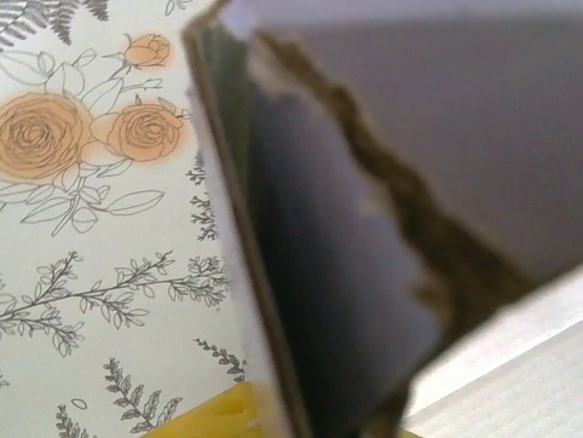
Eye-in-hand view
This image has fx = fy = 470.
How far does the camera sit from pixel (131, 91)?
[1] 27.3 cm [2] 13.1 cm [3] 18.9 cm
=> 3
What's the camera depth reading for pixel (67, 18)?
[1] 20.1 cm [2] 10.8 cm
=> 1
What is the direct line distance between pixel (503, 363) and pixel (439, 384)?
[1] 2.3 cm [2] 0.6 cm [3] 1.2 cm [4] 0.3 cm
=> 1
Need depth of pixel (439, 384) from the camera.
[1] 14.8 cm [2] 24.2 cm
=> 1
What distance is pixel (503, 363) from the camera at?
[1] 7.1 cm [2] 33.0 cm [3] 3.3 cm [4] 15.3 cm
=> 4
Compute the depth of pixel (120, 294) in camera coordinates.
[1] 11.0 cm [2] 7.8 cm [3] 5.5 cm [4] 15.6 cm
=> 4
Checking: how far is pixel (119, 6) from pixel (67, 18)?
[1] 4.5 cm [2] 8.9 cm [3] 2.3 cm [4] 1.1 cm
=> 3
